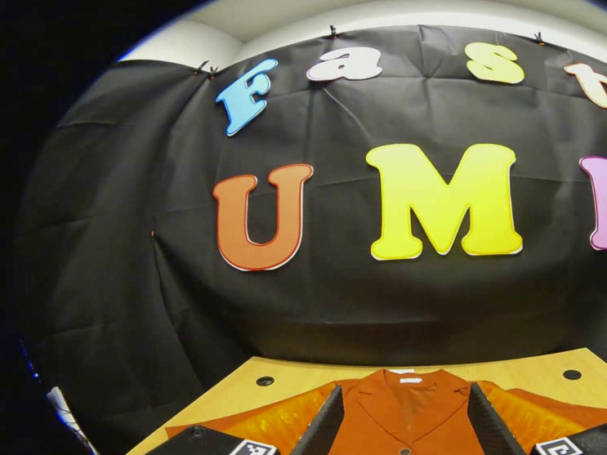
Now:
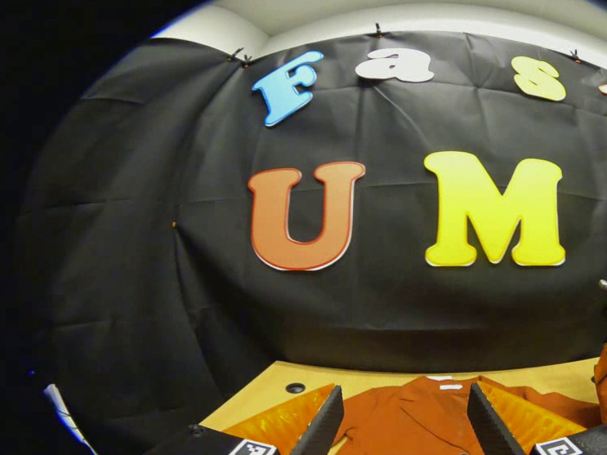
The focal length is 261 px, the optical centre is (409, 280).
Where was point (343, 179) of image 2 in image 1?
[293, 181]
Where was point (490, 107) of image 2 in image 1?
[439, 96]
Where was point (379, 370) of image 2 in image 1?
[344, 364]
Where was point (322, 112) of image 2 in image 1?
[275, 118]
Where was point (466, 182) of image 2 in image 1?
[409, 174]
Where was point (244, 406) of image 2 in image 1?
[220, 400]
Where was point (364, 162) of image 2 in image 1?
[312, 163]
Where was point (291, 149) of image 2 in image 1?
[249, 155]
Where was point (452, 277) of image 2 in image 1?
[400, 270]
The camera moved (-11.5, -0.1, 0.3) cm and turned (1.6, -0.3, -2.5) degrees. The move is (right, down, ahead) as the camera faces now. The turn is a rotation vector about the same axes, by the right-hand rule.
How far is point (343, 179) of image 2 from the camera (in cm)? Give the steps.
In image 1: (293, 181)
Lens distortion: too large to triangulate
Depth by eye ≈ 58.2 cm
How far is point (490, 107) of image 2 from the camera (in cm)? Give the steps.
In image 1: (439, 96)
Lens distortion: too large to triangulate
Depth by eye ≈ 53.2 cm
